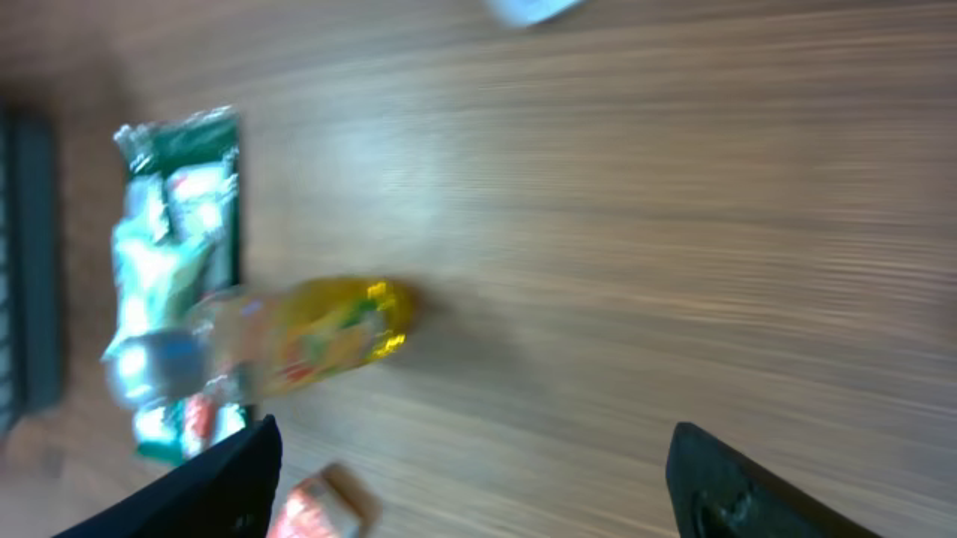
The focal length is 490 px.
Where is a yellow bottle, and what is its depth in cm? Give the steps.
Pixel: (290, 336)
Endpoints: (292, 288), (320, 378)
Size in pixels = sqrt((320 - 292)^2 + (378 - 288)^2) = 94 px
Actual size: about 5.1 cm
Depth = focal length * actual size / size in pixels = 490 * 5.1 / 94 = 26.6 cm
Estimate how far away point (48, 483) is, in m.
0.545
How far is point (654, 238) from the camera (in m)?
0.260
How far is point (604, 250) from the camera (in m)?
0.271
